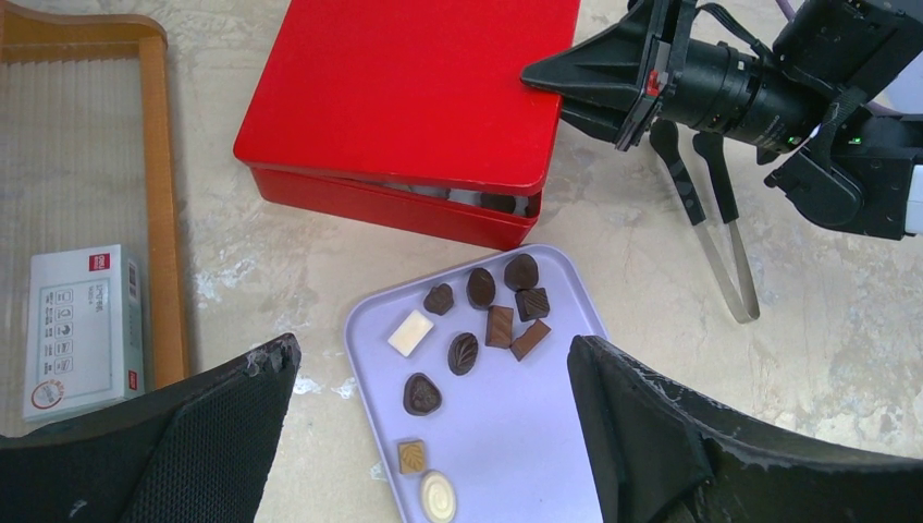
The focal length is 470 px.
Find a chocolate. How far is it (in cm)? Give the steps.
Pixel: (421, 392)
Edge pixels: (406, 383), (433, 410)
Span in pixels = √((433 - 406)² + (410 - 383)²) = 38 px
Real span ≈ 3.0 cm
Depth = focal length × real span / span in pixels = 470 × 3.0 / 38 = 37.1 cm
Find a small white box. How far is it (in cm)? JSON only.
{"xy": [85, 359], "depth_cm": 30.2}
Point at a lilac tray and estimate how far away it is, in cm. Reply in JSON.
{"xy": [501, 436], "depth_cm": 38.4}
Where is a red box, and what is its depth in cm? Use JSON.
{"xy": [392, 102], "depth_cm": 34.4}
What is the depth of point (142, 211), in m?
0.39
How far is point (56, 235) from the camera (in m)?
0.37
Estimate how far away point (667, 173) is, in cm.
52.3
